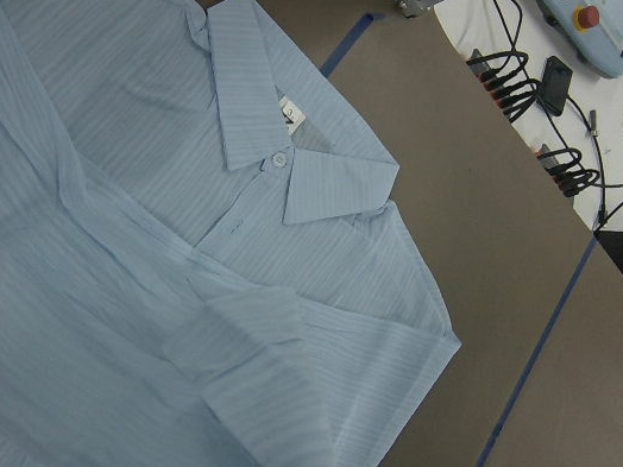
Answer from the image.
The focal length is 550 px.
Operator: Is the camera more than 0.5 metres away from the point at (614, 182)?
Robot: Yep.
